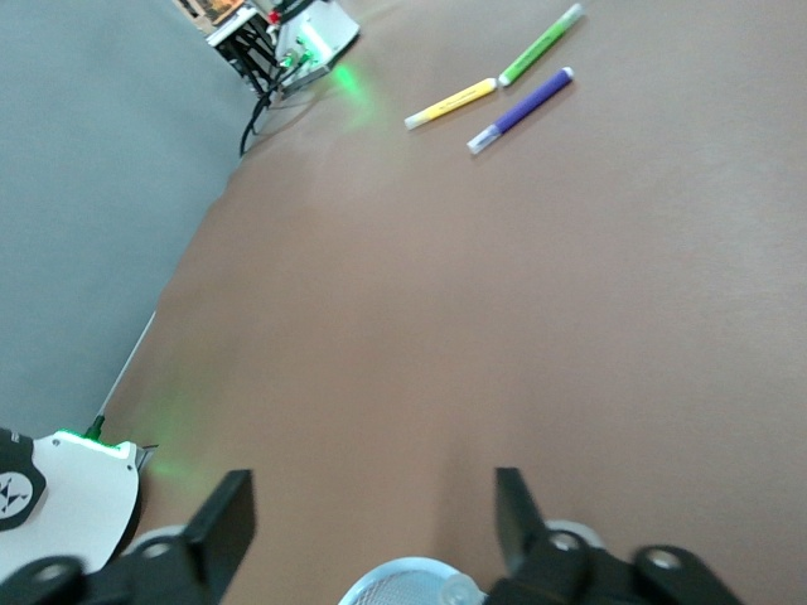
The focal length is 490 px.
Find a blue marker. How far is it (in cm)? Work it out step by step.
Position in the image: (561, 78)
Edge pixels: (471, 149), (571, 71)
Span in the image = √((571 - 471)² + (149 - 71)²) = 127 px
Physical span ≈ 13.1 cm
Distance from the camera = focal length · physical span / span in the image = 490 · 13.1 / 127 = 50.5 cm
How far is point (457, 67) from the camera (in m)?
0.708
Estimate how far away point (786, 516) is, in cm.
22.1
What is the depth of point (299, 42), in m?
1.072
